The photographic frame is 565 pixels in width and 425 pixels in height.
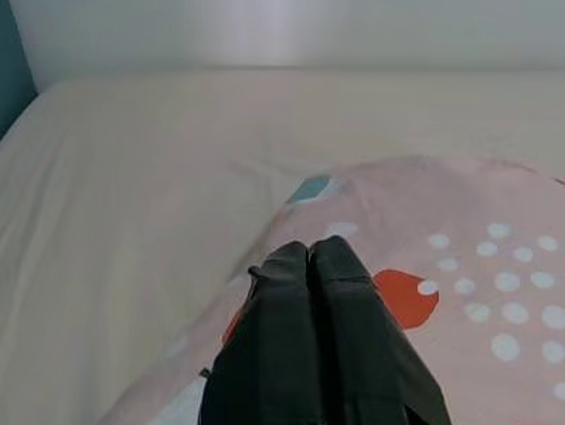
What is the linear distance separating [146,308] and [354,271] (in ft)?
1.382

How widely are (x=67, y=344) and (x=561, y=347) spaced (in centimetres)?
35.9

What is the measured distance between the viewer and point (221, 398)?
2.79 inches

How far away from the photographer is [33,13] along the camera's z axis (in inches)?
31.54

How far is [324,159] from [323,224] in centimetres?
26.3

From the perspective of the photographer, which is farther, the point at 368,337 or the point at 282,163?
the point at 282,163

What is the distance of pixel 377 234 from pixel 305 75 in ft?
1.569

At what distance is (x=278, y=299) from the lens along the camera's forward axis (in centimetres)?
8.1

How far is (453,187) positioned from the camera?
1.260 ft

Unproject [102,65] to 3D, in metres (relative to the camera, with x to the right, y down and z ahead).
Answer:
(-0.260, -0.212, 0.836)

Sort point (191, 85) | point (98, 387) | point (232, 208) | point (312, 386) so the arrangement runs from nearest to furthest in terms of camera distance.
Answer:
1. point (312, 386)
2. point (98, 387)
3. point (232, 208)
4. point (191, 85)

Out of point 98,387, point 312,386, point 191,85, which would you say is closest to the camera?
point 312,386

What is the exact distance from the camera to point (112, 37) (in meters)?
0.821

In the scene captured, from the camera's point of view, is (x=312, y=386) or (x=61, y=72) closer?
(x=312, y=386)

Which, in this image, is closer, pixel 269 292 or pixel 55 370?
pixel 269 292

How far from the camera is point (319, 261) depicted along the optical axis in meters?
0.092

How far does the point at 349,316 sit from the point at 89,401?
0.395 m

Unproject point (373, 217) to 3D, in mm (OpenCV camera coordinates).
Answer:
(56, 3, 366)

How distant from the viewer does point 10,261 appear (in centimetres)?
54.1

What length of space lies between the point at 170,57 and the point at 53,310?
46.3 cm

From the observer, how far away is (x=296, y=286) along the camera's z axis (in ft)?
0.274

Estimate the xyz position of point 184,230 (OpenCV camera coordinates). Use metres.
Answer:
(-0.092, 0.017, 0.555)

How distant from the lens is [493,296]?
290 millimetres
